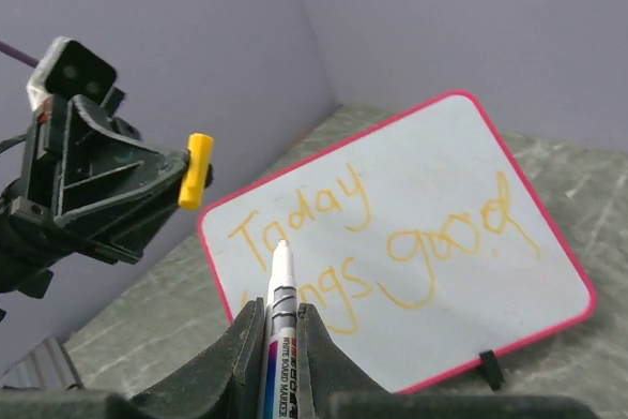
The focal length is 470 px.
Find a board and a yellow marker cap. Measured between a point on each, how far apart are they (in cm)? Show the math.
Board: at (441, 275), depth ≈ 47.4 cm
Yellow marker cap: at (199, 139), depth ≈ 23.9 cm
Offset across the image ≈ 21.2 cm
Depth offset = 47.4 - 23.9 = 23.5 cm
Straight-line distance = sqrt(offset across the image^2 + depth offset^2) = sqrt(21.2^2 + 23.5^2) = 31.6 cm
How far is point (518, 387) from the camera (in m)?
0.444
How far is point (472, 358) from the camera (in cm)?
44.9
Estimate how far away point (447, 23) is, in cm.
65.6
